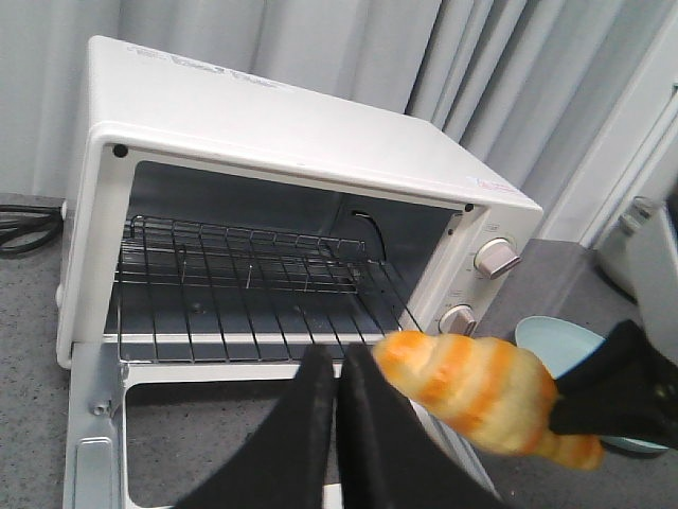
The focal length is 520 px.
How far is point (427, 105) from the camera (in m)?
0.71
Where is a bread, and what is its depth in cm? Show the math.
Pixel: (488, 387)
Opposite edges: (406, 331), (598, 465)
Span in the image = √((598 - 406)² + (465 - 331)²) = 234 px
Actual span ≈ 13.9 cm
Depth = focal length · actual span / span in the image = 520 · 13.9 / 234 = 30.9 cm
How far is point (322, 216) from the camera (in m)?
0.59
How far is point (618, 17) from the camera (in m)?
0.81
